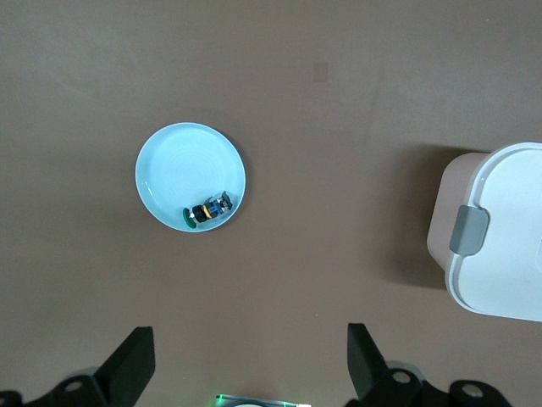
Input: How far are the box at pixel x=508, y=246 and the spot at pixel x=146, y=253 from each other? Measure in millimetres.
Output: I'd say 573 mm.
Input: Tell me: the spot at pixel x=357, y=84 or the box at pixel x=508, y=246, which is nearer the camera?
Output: The box at pixel x=508, y=246 is in front.
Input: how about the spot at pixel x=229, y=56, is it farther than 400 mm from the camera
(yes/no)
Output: Yes
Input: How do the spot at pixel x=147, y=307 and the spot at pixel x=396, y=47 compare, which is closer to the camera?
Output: Should be the spot at pixel x=396, y=47.
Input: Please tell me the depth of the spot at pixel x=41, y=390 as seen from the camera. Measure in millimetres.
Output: It's about 680 mm away.
